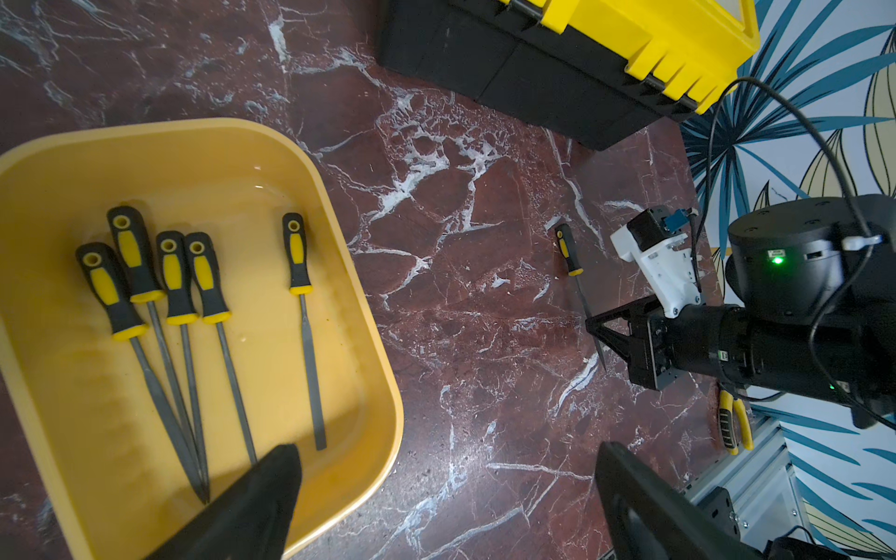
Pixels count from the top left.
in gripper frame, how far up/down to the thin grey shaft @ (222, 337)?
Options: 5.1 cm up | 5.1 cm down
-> 5.1 cm down
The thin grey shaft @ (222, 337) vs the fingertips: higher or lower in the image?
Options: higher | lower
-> higher
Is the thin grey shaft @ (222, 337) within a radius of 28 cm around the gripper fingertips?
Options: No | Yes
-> Yes
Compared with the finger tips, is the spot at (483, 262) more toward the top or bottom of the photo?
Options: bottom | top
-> top
